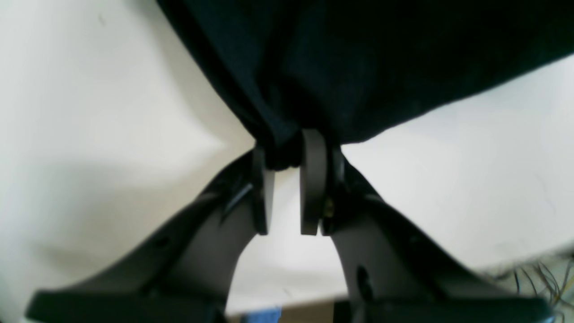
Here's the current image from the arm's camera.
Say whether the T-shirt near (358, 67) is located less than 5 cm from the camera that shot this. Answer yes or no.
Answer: no
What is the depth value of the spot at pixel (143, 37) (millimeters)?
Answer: Maybe 122 mm.
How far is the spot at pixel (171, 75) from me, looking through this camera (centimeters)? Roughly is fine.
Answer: Somewhere near 13 cm.
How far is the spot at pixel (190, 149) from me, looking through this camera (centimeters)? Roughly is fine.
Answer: Approximately 14 cm.
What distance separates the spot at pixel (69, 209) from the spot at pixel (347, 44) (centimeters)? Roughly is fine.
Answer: About 21 cm apart.
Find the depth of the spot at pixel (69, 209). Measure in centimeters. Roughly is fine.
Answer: I'd estimate 17 cm.
